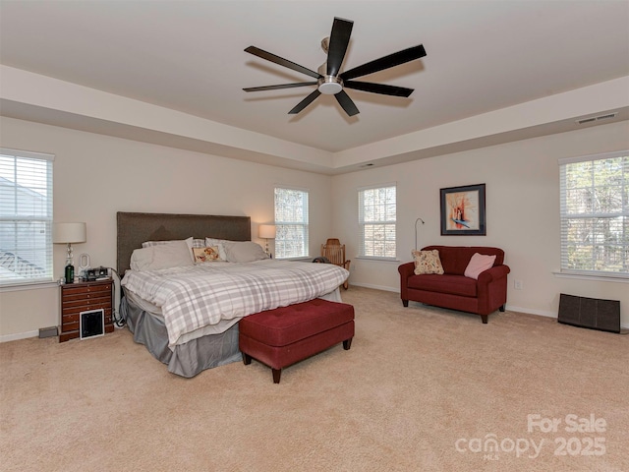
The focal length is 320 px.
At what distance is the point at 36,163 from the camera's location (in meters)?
3.74

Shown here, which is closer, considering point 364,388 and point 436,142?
point 364,388

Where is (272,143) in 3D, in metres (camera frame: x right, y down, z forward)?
(-0.70, -1.56, 5.31)

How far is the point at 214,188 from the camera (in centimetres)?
531

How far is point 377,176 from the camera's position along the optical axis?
636 centimetres

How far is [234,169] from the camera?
5.56m

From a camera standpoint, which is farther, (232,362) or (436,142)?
(436,142)

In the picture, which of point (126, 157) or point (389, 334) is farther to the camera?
point (126, 157)

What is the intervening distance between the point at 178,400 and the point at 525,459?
86.5 inches

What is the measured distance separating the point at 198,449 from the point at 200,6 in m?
2.88

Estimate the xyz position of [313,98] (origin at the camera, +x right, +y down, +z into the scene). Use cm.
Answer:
(-1, -127, 291)

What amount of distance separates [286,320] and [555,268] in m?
3.90

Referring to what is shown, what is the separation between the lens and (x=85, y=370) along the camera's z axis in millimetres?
2799

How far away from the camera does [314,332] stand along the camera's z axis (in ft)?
9.11

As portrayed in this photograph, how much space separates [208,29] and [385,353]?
10.7ft

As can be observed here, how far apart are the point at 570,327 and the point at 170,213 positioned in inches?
219

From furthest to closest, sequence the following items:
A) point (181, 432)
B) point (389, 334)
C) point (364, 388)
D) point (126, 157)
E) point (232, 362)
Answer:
point (126, 157), point (389, 334), point (232, 362), point (364, 388), point (181, 432)

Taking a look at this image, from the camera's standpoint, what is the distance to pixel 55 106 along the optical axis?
10.8 ft

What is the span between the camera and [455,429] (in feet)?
6.35

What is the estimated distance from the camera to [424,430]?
6.33ft

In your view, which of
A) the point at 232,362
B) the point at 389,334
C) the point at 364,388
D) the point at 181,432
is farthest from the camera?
the point at 389,334

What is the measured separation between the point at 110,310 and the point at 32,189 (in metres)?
1.69

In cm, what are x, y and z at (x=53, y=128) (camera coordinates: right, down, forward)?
(-316, -130, 381)
